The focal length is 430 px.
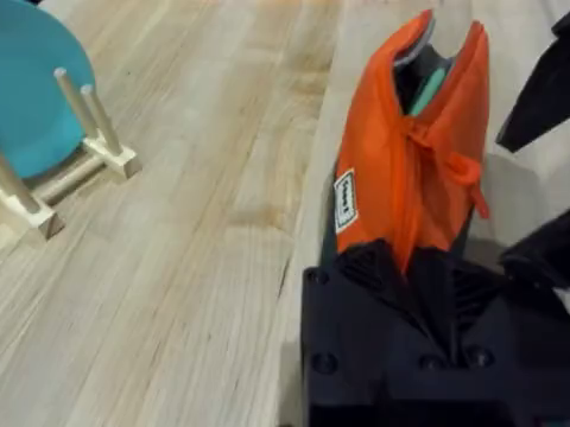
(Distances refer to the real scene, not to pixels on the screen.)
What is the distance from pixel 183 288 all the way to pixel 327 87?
8.73 inches

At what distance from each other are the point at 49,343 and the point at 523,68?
0.447 metres

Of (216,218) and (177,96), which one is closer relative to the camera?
(216,218)

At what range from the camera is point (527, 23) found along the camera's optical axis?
455mm

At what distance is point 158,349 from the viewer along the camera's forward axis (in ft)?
0.798

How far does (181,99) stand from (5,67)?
0.135m

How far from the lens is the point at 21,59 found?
0.268m

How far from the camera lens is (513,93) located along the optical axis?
0.386m

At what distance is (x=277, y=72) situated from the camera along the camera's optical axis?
39.6 centimetres

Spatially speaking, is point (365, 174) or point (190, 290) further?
point (190, 290)

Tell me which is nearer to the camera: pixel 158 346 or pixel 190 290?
pixel 158 346

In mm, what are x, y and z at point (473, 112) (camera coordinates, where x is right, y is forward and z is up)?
(102, 234, 55)

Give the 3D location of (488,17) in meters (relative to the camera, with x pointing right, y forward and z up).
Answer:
(0.217, 0.460, 0.209)

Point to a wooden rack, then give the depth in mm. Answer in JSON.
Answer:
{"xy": [76, 178], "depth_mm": 309}

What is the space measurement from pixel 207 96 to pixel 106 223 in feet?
0.474

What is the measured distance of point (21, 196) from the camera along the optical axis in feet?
0.872

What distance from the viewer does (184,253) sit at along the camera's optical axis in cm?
28.1

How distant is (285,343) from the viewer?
0.246m
